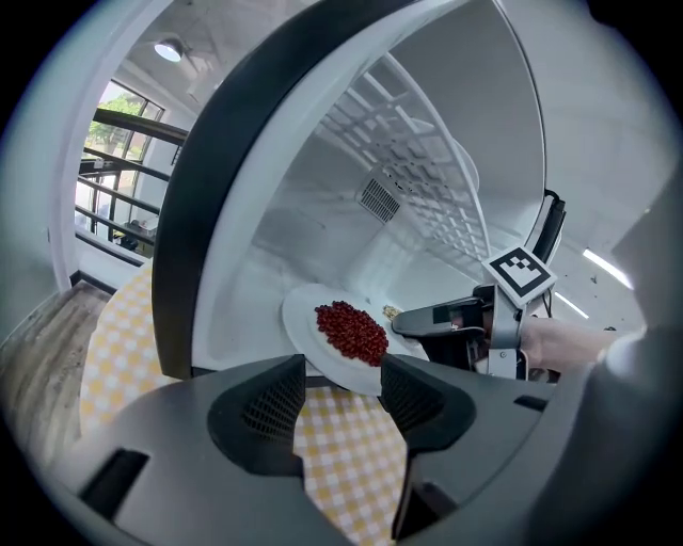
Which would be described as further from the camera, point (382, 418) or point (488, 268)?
point (382, 418)

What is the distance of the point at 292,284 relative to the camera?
0.214 meters

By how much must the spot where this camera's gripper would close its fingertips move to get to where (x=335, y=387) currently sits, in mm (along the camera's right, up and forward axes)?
(-17, -91, 71)

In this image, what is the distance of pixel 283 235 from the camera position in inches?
9.96

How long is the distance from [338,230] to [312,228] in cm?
5.1

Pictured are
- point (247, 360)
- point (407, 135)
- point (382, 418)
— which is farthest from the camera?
point (382, 418)

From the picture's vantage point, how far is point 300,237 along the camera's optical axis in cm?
26.7

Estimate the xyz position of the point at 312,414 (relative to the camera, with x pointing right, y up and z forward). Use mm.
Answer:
(-32, -146, 136)

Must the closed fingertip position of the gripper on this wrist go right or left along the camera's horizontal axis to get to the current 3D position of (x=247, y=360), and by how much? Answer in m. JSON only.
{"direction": "left", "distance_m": 0.073}

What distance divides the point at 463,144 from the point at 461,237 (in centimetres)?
20.4

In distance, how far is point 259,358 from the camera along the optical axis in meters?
0.099

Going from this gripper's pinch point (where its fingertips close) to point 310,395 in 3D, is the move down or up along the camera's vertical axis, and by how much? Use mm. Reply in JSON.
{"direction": "down", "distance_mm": 83}

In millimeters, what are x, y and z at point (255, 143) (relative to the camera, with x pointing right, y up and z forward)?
(-27, 40, 38)

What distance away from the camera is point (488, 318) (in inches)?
5.14

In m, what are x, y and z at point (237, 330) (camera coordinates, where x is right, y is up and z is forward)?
(-0.077, -0.041, 0.103)

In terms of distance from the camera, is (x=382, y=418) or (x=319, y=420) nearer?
(x=319, y=420)

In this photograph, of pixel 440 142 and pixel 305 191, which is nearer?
pixel 440 142

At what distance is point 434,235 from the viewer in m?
0.347

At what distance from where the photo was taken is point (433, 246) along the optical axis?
1.195 feet

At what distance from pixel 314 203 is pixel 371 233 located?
0.133m

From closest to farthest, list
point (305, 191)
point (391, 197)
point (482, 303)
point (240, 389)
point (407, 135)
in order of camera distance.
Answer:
point (240, 389) → point (407, 135) → point (482, 303) → point (305, 191) → point (391, 197)

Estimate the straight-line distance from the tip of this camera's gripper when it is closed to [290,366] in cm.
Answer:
5.0

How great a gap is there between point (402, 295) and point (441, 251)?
0.144m

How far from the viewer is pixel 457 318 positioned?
5.82 inches

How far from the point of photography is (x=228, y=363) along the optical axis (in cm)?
8.4

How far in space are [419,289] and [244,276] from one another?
35.6 centimetres

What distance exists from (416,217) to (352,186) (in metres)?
0.162
